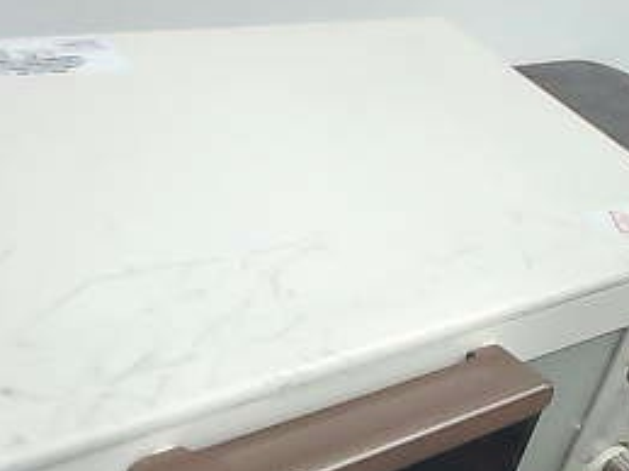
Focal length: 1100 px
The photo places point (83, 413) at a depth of 278 millimeters.
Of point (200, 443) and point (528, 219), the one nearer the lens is point (200, 443).
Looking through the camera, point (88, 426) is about 275 millimeters away.
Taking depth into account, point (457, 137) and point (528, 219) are 63 millimeters apart.
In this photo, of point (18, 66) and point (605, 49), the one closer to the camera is point (18, 66).
